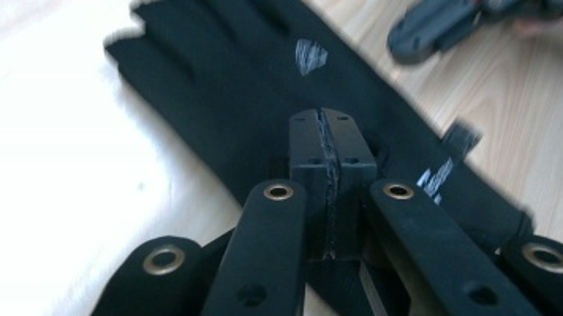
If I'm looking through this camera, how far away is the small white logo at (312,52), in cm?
Roughly 18 centimetres.
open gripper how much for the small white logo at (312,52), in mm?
Roughly 16 millimetres.
